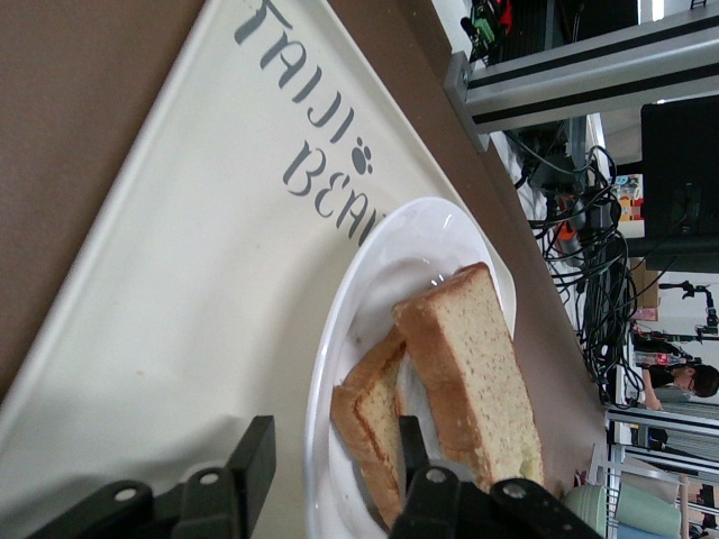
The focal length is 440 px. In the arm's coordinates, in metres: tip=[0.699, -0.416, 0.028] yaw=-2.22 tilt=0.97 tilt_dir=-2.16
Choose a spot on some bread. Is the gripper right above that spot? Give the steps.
Bread: at (453, 328)
Spot straight below the gripper: (327, 436)
Gap right in the image ≈ 0.065 m
Gap up in the image ≈ 0.035 m
Image right, in the arm's axes = (cos(yaw), sin(yaw)) = (cos(-2.22), sin(-2.22)) = (-0.605, -0.797)
Image up, in the arm's axes = (-sin(yaw), cos(yaw)) = (0.797, -0.605)
Move = gap right × image right + gap up × image up = 0.065 × (-0.605, -0.797) + 0.035 × (0.797, -0.605) = (-0.011, -0.073) m
Target = tip + move = (0.699, -0.416) + (-0.011, -0.073) = (0.688, -0.489) m
Distance to move = √((-0.011)² + (-0.073)²) = 0.074 m
Lined up (within 0.02 m)? 0.074 ≥ 0.02, so no
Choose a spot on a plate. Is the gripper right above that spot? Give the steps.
Plate: at (428, 238)
Spot straight below the gripper: (327, 436)
Gap right in the image ≈ 0.106 m
Gap up in the image ≈ 0.079 m
Image right, in the arm's axes = (cos(yaw), sin(yaw)) = (cos(-2.22), sin(-2.22)) = (-0.605, -0.797)
Image up, in the arm's axes = (-sin(yaw), cos(yaw)) = (0.797, -0.605)
Move = gap right × image right + gap up × image up = 0.106 × (-0.605, -0.797) + 0.079 × (0.797, -0.605) = (-0.001, -0.132) m
Target = tip + move = (0.699, -0.416) + (-0.001, -0.132) = (0.698, -0.548) m
Distance to move = √((-0.001)² + (-0.132)²) = 0.132 m
Lined up (within 0.02 m)? 0.132 ≥ 0.02, so no
